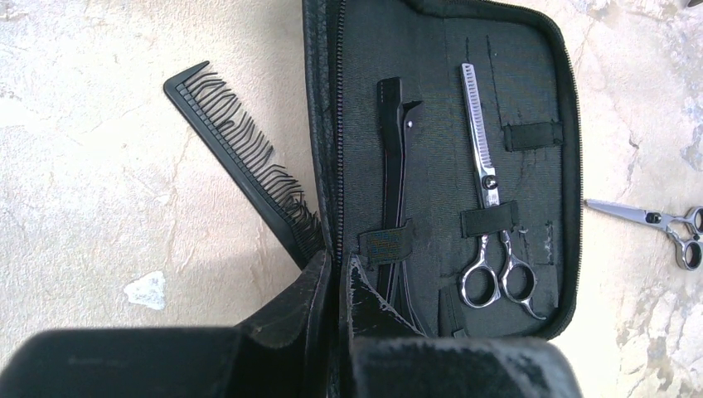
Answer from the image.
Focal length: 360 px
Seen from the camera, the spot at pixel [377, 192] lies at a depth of 0.16 meters.
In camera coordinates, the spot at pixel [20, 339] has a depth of 0.14 meters.
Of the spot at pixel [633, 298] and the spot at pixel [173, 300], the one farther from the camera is the spot at pixel [633, 298].
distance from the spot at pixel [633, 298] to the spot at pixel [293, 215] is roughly 0.28 meters
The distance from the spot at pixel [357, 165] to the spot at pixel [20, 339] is 0.15 meters.
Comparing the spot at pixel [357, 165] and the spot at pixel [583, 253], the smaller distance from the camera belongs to the spot at pixel [357, 165].
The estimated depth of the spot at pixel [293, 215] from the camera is 0.18 meters.
